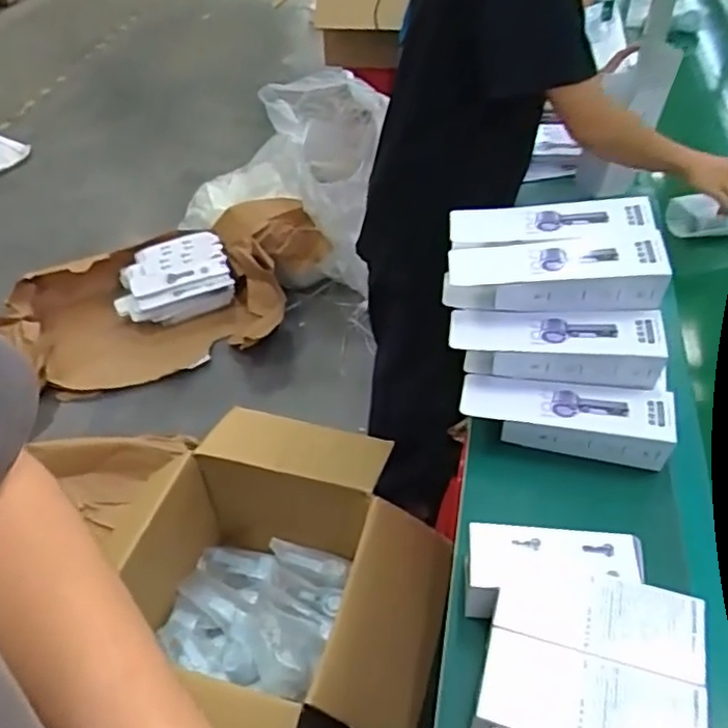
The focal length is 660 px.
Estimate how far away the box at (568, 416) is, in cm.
82.0
